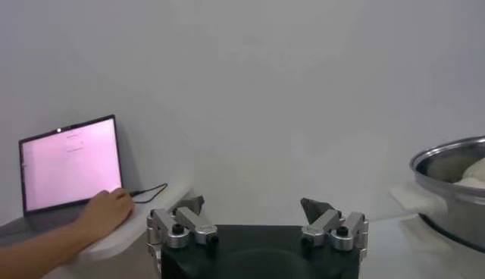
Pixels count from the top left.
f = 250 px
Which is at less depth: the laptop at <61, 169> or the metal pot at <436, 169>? The metal pot is nearer the lens.
